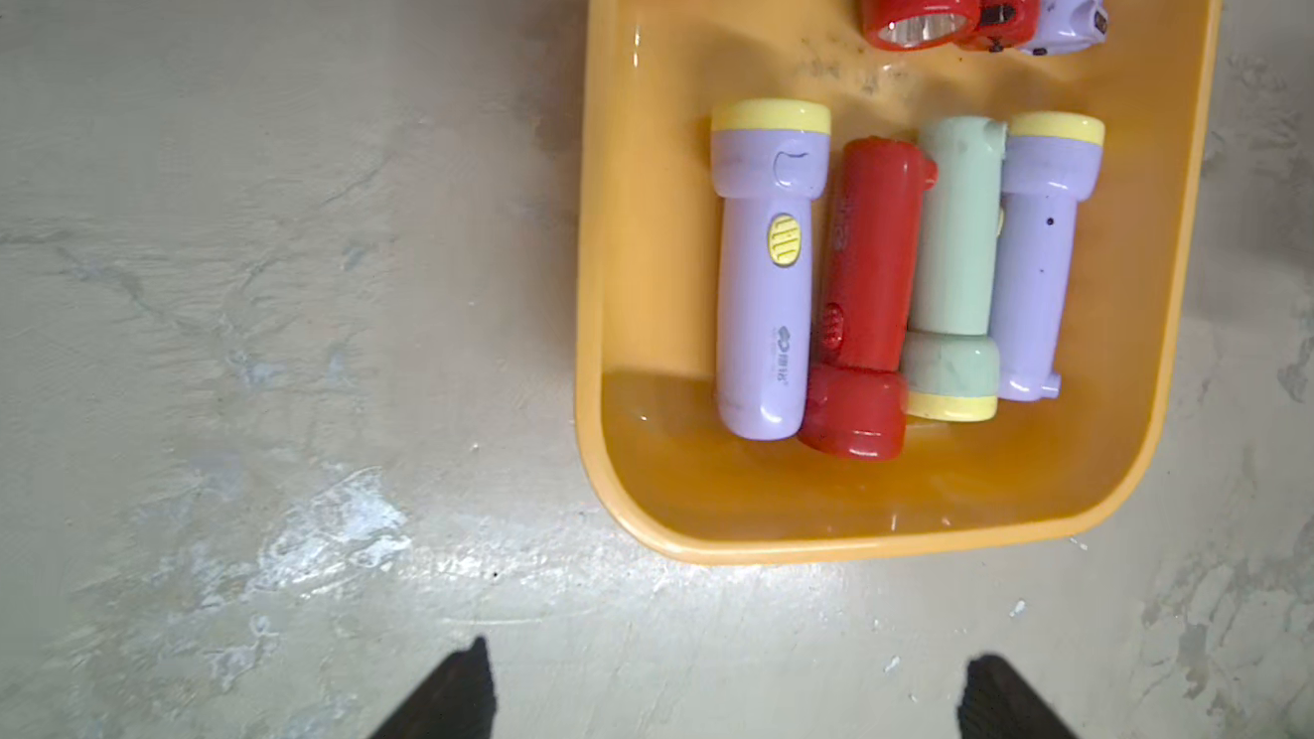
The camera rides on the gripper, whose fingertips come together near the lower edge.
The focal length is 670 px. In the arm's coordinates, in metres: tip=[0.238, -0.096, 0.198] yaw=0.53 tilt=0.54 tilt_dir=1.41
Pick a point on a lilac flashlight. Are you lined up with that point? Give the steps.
Lilac flashlight: at (1052, 166)
Going straight down, the gripper lands at: (602, 479)
Offset right in the picture ≈ 0.197 m
Offset up in the picture ≈ 0.099 m
Picture right, in the arm's axes = (cos(yaw), sin(yaw)) = (cos(0.53), sin(0.53)) = (0.863, 0.506)
Picture up, in the arm's axes = (-sin(yaw), cos(yaw)) = (-0.506, 0.863)
Move = offset right × picture right + offset up × picture up = 0.197 × (0.863, 0.506) + 0.099 × (-0.506, 0.863) = (0.120, 0.185) m
New position = tip + move = (0.238, -0.096) + (0.120, 0.185) = (0.358, 0.089) m
Length of the move = √(0.120² + 0.185²) = 0.221 m
Lined up (within 0.02 m)? 0.221 ≥ 0.02, so no
